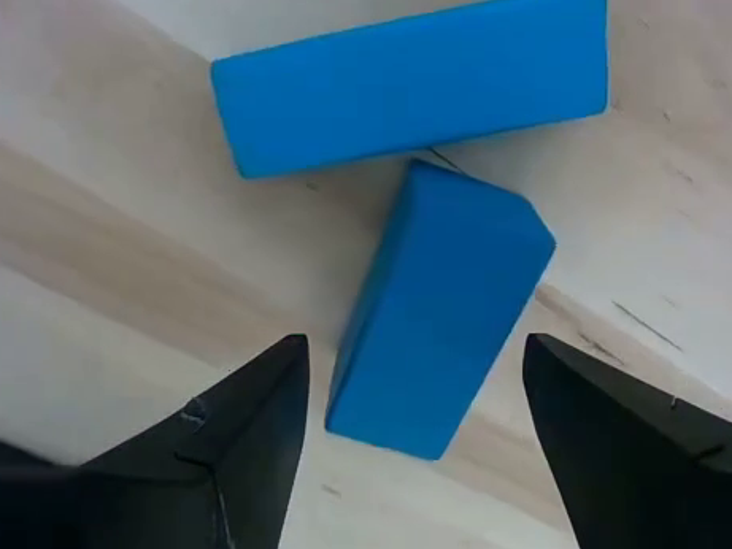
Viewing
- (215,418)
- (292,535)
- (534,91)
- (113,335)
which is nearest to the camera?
(215,418)

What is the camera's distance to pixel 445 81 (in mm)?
103

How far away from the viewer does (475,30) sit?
0.099m

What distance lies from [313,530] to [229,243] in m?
0.115

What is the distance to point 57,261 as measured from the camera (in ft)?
0.480

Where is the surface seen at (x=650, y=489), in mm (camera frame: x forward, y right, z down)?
(66, 37, 28)

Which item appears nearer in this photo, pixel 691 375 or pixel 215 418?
pixel 215 418

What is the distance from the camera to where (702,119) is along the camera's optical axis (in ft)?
0.377

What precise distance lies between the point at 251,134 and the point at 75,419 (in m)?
0.124

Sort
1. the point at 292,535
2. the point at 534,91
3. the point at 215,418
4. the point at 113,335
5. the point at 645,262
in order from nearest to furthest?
the point at 215,418 → the point at 534,91 → the point at 645,262 → the point at 113,335 → the point at 292,535

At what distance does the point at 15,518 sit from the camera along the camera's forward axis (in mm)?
35

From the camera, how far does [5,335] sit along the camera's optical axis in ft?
0.524

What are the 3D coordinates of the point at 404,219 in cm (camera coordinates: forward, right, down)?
(10.9, 0.8, -1.2)

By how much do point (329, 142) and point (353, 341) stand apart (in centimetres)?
4.7

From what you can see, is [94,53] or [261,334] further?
[261,334]

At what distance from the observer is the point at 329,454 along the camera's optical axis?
0.171m

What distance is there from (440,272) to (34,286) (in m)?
0.119

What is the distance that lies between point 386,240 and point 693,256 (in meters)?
0.080

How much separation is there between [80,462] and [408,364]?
0.441 ft

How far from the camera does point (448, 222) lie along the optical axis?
0.335 feet

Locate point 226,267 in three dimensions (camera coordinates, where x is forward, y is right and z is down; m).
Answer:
(0.143, -0.038, -0.002)

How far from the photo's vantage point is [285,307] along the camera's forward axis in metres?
0.147

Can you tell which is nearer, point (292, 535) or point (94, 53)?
point (94, 53)
